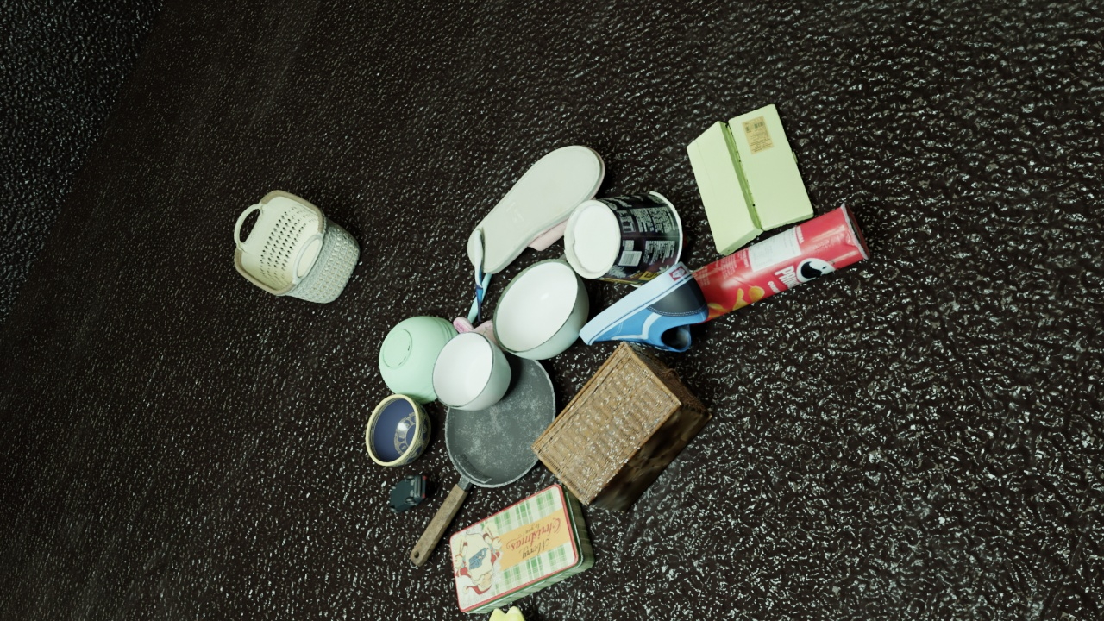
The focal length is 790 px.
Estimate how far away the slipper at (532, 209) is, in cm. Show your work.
Edge pixels: (482, 266), (604, 163)
True span across the view ~ 24.9 cm
Apparent span = sqrt((604 - 482)**2 + (266 - 163)**2) = 160 px
Distance = focal length * true span / apparent span = 790 * 24.9 / 160 = 122.9 cm
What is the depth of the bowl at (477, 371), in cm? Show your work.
Edge pixels: (433, 371), (511, 371)
True span across the view ~ 11.5 cm
Apparent span = 511 - 433 = 78 px
Distance = focal length * true span / apparent span = 790 * 11.5 / 78 = 116.5 cm
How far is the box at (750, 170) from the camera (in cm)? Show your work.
Edge pixels: (717, 121), (756, 237)
True span across the view ~ 16.5 cm
Apparent span = sqrt((756 - 717)**2 + (237 - 121)**2) = 122 px
Distance = focal length * true span / apparent span = 790 * 16.5 / 122 = 106.8 cm
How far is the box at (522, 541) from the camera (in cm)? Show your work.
Edge pixels: (454, 578), (584, 521)
True span across the view ~ 19.3 cm
Apparent span = sqrt((584 - 454)**2 + (578 - 521)**2) = 142 px
Distance = focal length * true span / apparent span = 790 * 19.3 / 142 = 107.4 cm
